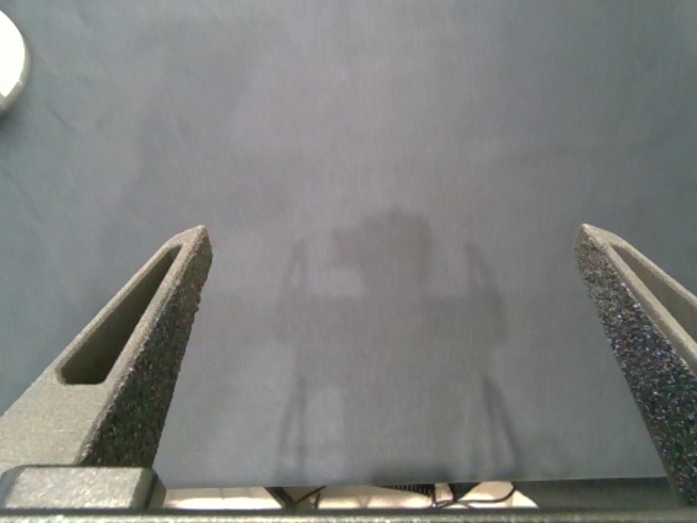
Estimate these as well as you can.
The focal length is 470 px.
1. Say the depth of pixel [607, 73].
12.9 inches.
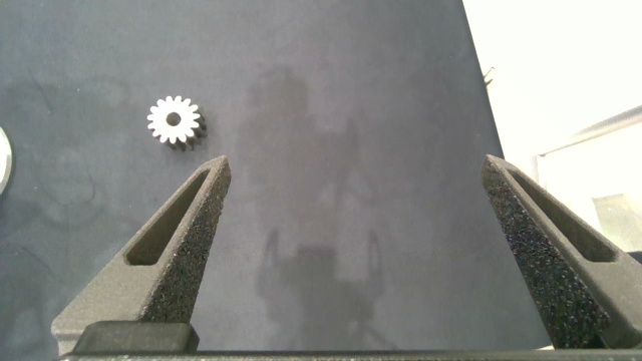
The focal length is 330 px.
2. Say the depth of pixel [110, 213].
13.1 inches.
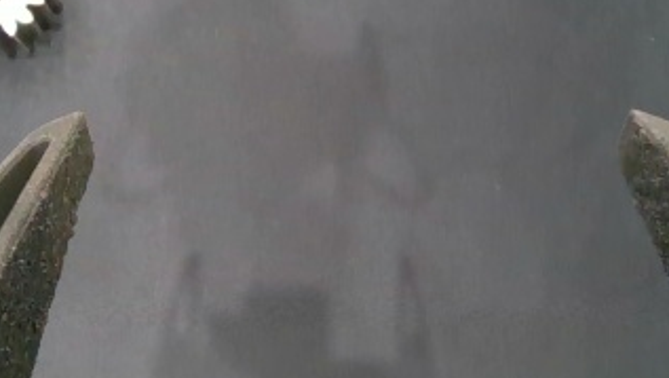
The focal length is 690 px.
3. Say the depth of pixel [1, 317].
3.4 inches.
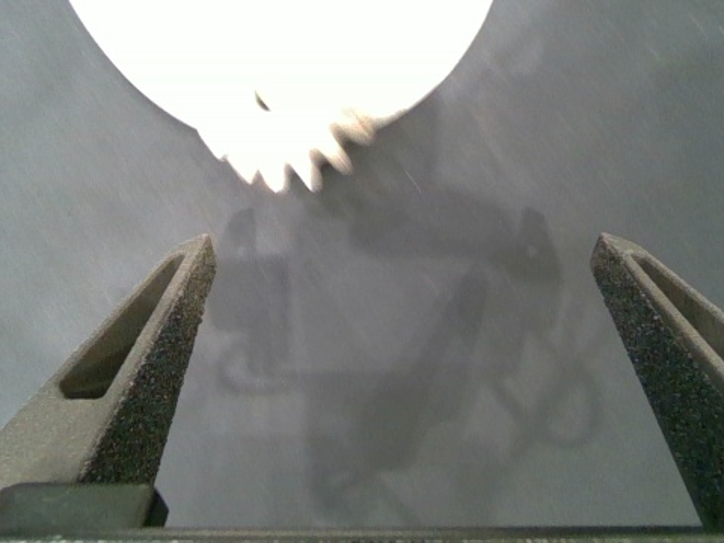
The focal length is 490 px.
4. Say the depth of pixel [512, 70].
6.4 inches.
